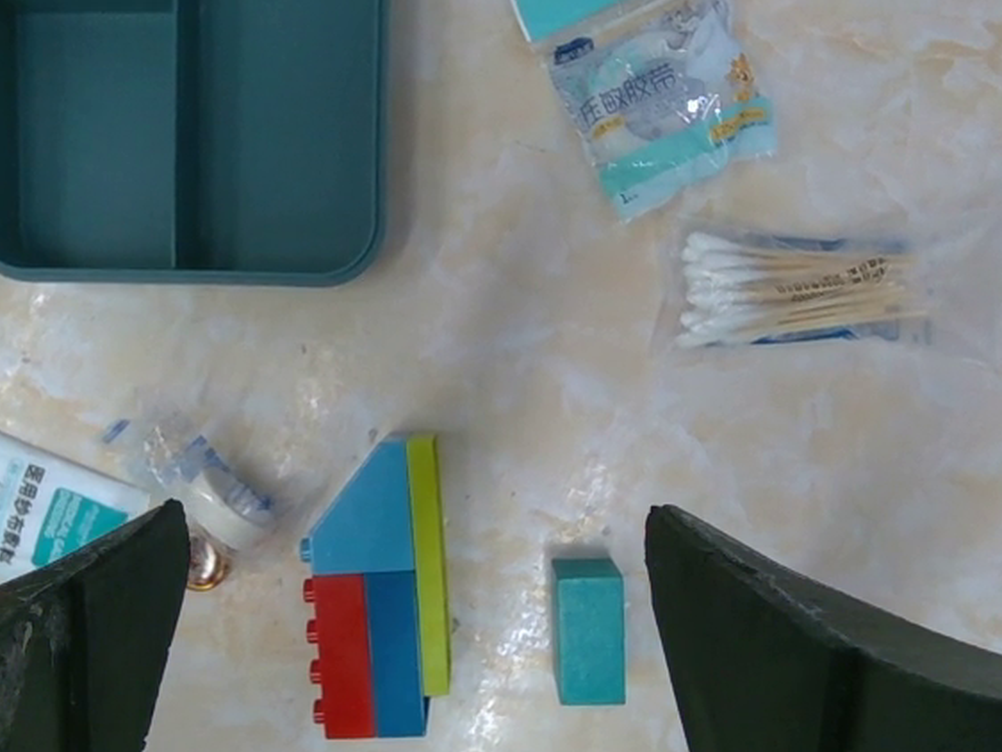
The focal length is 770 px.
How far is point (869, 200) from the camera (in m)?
0.295
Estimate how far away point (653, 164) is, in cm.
28.9
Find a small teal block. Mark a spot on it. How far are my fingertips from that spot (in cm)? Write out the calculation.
Where the fingertips would meet: at (414, 521), depth ≈ 14.9 cm
Small teal block: at (583, 578), depth ≈ 29.0 cm
Forward = object depth − fingertip depth = 29.0 − 14.9 = 14.1 cm
Right of the fingertips ≈ 6.0 cm
Down from the fingertips ≈ 4.1 cm
Total distance = √(forward² + right² + down²) = √(14.1² + 6.0² + 4.1²) = 15.9 cm
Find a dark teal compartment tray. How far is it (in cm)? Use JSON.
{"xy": [175, 111], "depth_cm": 28.9}
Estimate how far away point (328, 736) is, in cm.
29.2
